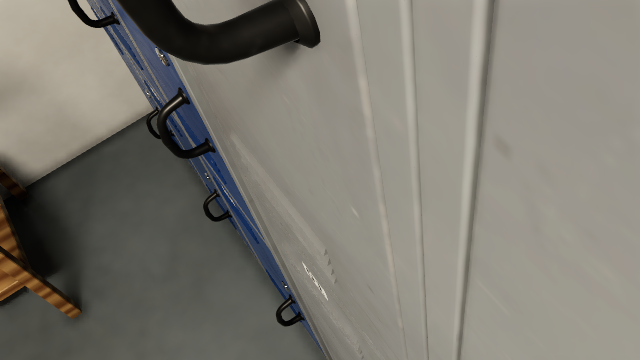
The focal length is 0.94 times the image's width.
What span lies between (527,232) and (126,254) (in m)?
1.664

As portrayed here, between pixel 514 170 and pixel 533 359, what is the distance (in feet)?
0.264

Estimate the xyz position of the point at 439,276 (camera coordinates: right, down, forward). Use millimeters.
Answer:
(42, 34, 211)

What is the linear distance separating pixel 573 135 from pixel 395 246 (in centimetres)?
14.6

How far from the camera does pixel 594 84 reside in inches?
3.42

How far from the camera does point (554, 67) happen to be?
0.092m

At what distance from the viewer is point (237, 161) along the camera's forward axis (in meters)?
0.575

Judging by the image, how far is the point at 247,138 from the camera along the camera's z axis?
0.425 m

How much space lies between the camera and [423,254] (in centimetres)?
21.4

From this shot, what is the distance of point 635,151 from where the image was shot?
3.45 inches

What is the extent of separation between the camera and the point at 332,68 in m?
0.182

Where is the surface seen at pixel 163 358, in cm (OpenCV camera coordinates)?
(-38.7, 44.1, 149.7)

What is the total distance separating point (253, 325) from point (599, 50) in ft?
4.878

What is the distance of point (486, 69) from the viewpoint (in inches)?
4.51

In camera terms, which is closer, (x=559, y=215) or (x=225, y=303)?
(x=559, y=215)

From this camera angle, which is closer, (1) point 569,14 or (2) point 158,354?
(1) point 569,14

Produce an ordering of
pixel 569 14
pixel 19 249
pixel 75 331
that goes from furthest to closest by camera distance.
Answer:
pixel 75 331 > pixel 19 249 > pixel 569 14

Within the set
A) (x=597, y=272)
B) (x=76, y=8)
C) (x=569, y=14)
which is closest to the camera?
(x=569, y=14)

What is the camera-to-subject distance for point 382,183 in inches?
8.36

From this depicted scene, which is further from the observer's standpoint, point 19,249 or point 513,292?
point 19,249

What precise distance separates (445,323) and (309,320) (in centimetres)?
88.6

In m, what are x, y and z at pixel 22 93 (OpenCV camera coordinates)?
(-0.813, -0.236, 1.657)

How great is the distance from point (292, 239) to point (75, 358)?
3.999 ft
